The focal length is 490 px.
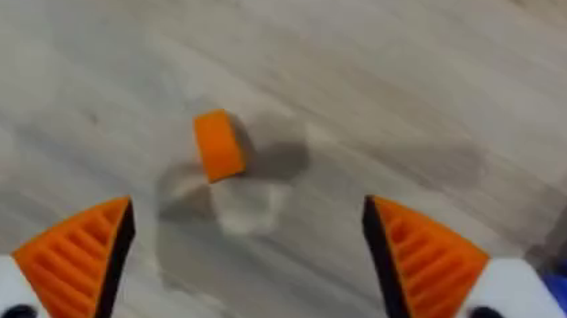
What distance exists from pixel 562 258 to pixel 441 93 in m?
0.143

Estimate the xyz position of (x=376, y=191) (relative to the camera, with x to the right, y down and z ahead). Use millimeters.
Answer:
(64, 23, 346)

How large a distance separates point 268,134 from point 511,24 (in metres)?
0.179

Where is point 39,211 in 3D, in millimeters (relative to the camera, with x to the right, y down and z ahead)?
(-170, 37, 329)

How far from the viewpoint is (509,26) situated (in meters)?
0.350

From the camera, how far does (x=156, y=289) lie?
1.102ft

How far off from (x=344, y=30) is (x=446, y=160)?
4.46 inches

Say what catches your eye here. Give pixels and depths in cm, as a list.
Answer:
- orange wedge (218,145): 26.1 cm

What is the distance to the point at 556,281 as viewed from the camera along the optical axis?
12.87 inches

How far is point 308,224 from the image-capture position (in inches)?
13.49

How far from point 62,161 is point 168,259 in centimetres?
10.1

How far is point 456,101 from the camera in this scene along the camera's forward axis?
0.348 meters

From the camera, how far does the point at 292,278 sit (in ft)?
1.124

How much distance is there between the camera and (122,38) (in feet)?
1.091

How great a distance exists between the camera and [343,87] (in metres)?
0.343
